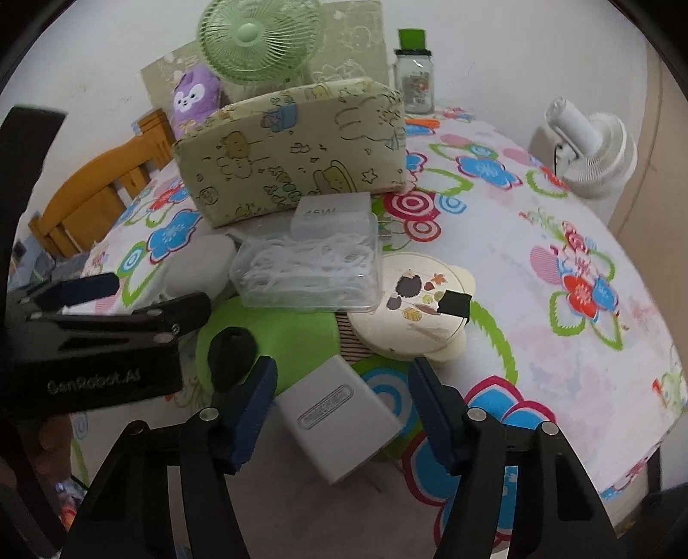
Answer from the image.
Depth ordering question: pixel <311, 210> in front of pixel <425, 477> relative to the camera? Return a boolean.
False
Can you measure pixel <489, 167> to pixel <311, 210>? Tell me briefly.
Approximately 22.8 cm.
What's the camera's distance to pixel <487, 347>? Tell me briefly.
Pixel <487, 347> sits about 13.0 cm away.
How far does pixel <487, 347> sit from pixel <425, 477>? Tell me briefly.
Roughly 7.7 cm in a straight line.
What is the distance between the camera and pixel <256, 371>? Tell me briefly.
Its depth is about 9.9 cm.
depth from camera for pixel <194, 262>
Tell me briefly.
Pixel <194, 262> sits about 15.3 cm away.
how much behind pixel <369, 498> is pixel <489, 167>
Tell me briefly.
Looks like 16.1 cm.
Tell me the distance between pixel <369, 498> and pixel <256, 371>. Tell me briefly.
Estimated: 7.8 cm.
